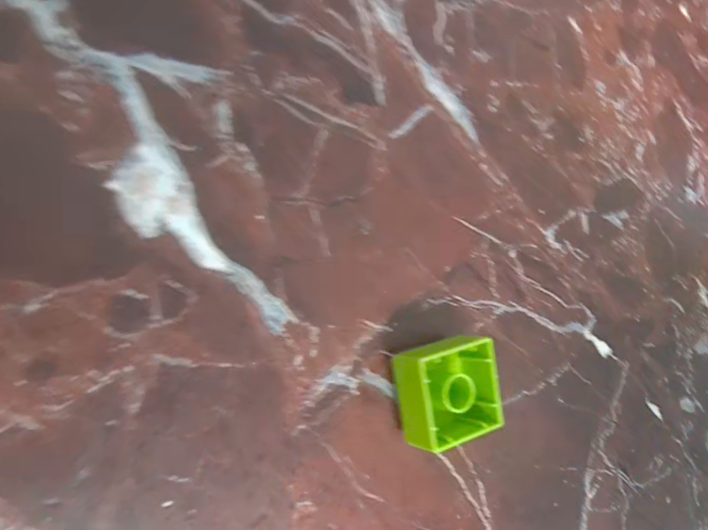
Between pixel x=236, y=199 and pixel x=22, y=325, the lens is nearest to pixel x=22, y=325.
As far as I can tell, pixel x=671, y=205 is 31.3cm from the camera.
Weighing pixel x=246, y=419 against pixel x=17, y=419 for camera distance, the nearer is pixel x=17, y=419.
Along the camera's viewing axis, pixel x=137, y=311 is 19.3cm out.
